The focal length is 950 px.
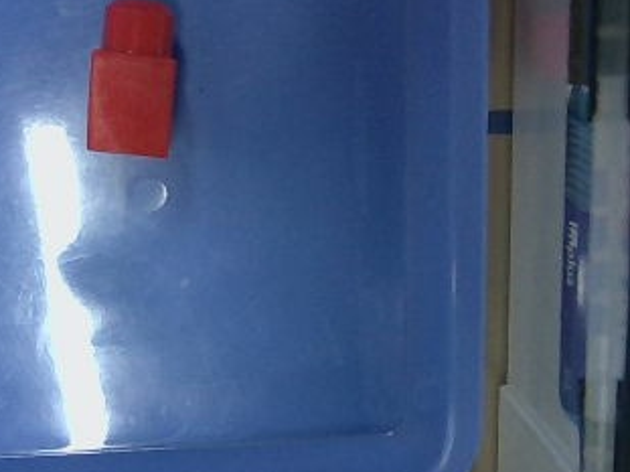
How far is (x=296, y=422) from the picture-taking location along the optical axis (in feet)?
1.420

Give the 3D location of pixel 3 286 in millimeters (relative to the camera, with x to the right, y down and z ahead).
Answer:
(-136, 22, 404)

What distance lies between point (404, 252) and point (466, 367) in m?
0.056

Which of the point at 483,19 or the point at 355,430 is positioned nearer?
the point at 483,19

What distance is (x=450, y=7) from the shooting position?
1.212ft

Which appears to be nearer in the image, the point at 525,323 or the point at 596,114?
the point at 596,114

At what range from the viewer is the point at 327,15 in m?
0.393

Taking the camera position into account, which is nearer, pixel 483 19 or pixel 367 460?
pixel 483 19

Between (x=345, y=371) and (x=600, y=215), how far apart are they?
20.2cm

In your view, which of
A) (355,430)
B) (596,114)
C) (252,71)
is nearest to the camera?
(596,114)

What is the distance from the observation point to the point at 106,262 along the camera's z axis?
0.408 meters

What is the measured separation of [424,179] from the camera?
1.321 ft

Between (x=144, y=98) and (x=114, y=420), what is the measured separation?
151 millimetres

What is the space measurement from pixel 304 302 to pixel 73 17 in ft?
0.512

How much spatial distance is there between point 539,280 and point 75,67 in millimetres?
210

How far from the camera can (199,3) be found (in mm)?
388

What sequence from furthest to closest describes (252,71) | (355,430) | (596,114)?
(355,430) → (252,71) → (596,114)

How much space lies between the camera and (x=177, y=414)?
0.426 meters

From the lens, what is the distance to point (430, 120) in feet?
1.291

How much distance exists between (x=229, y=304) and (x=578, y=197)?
0.626ft

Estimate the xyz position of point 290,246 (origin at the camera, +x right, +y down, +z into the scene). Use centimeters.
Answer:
(-1.1, 0.5, 41.5)

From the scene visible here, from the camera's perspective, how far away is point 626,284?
0.801 ft

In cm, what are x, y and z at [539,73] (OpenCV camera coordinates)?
(8.7, -6.3, 38.3)
